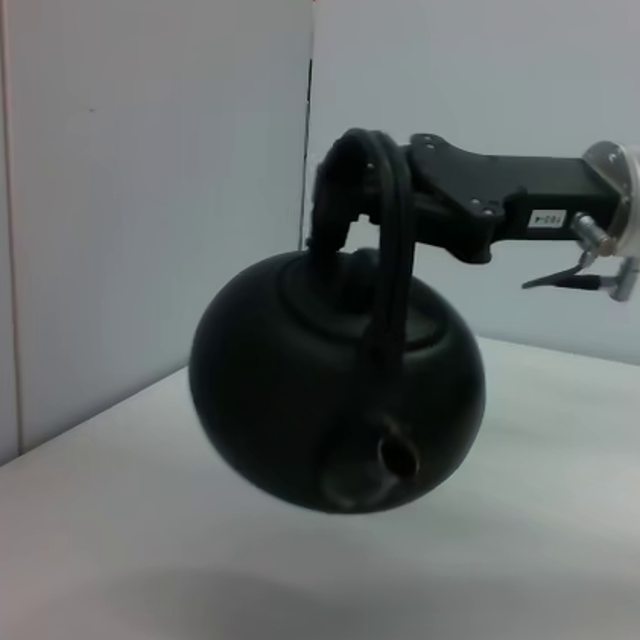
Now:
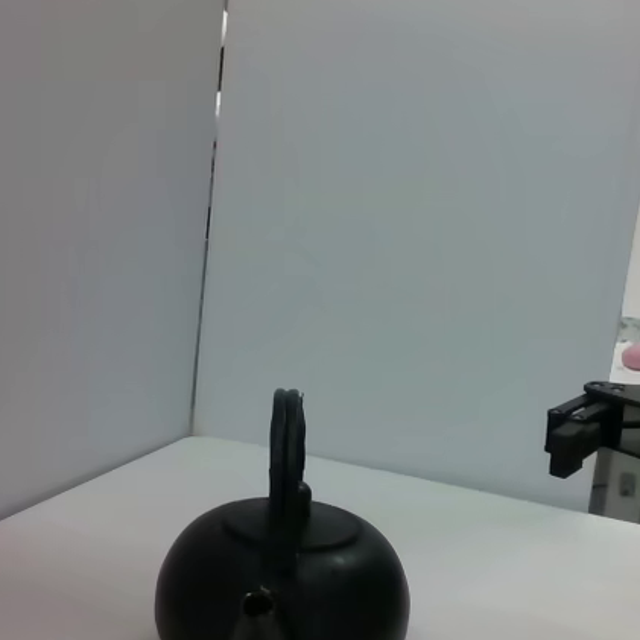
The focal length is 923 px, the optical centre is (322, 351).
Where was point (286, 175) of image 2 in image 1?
[393, 29]
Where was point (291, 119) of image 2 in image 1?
out of view
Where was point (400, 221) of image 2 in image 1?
[517, 74]
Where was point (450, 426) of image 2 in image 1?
[568, 292]
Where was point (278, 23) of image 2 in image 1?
out of view
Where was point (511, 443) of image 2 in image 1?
[633, 308]
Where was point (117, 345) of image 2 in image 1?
[228, 219]
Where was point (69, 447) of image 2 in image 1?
[187, 323]
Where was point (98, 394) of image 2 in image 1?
[211, 269]
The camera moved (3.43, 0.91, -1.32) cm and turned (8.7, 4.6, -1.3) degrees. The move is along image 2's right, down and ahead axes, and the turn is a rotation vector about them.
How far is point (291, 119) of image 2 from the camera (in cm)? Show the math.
Same point in image 1: out of view, so can't triangulate
Depth by eye ≈ 86.8 cm
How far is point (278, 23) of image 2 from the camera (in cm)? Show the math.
Same point in image 1: out of view, so can't triangulate
Depth by eye ≈ 85.9 cm
